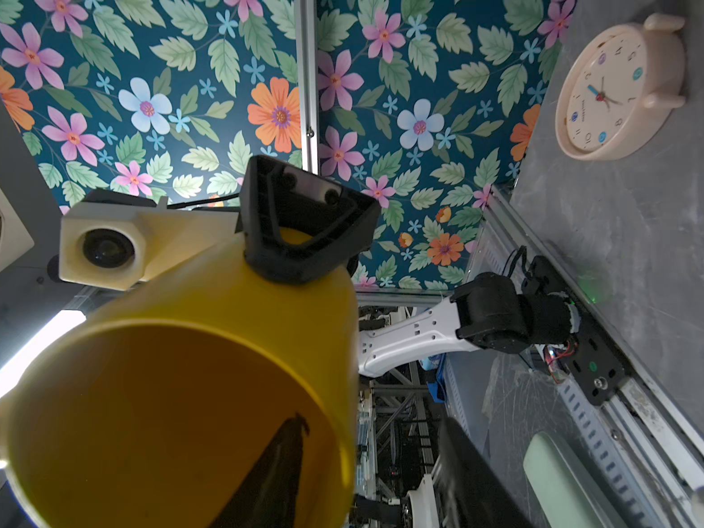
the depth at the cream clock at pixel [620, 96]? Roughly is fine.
Around 12 inches.
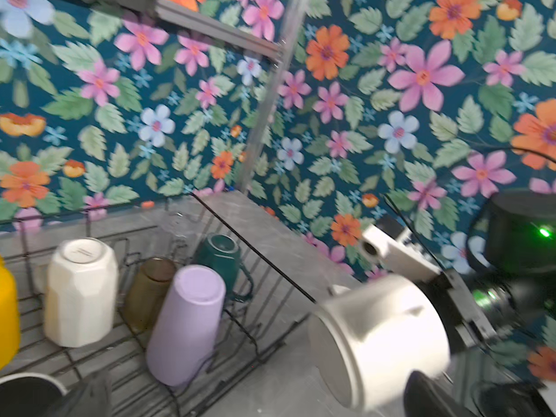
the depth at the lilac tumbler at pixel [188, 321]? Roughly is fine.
Around 13 inches.
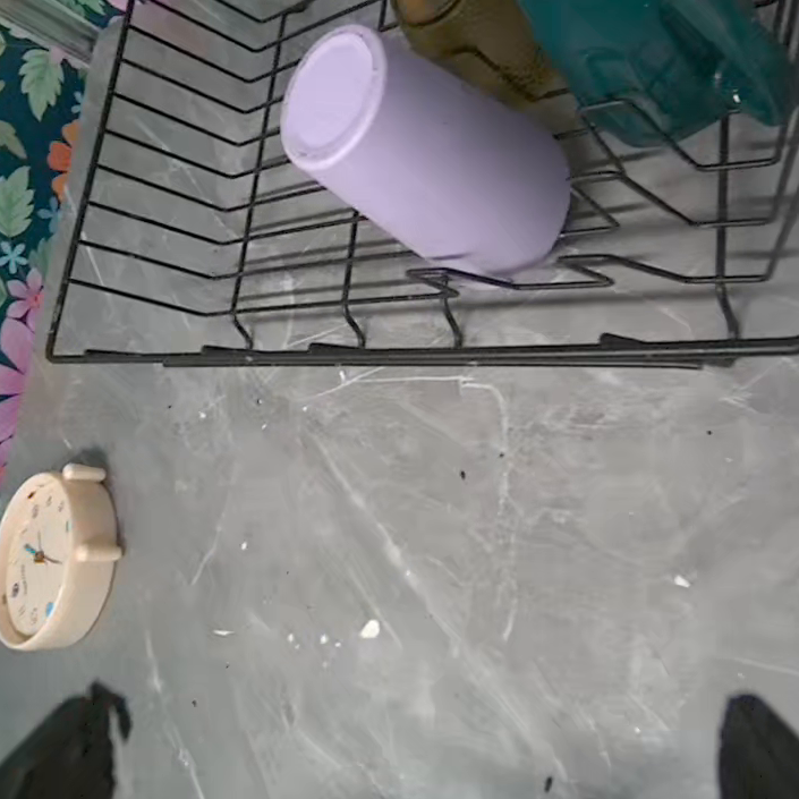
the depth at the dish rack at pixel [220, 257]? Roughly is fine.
Around 24 inches.
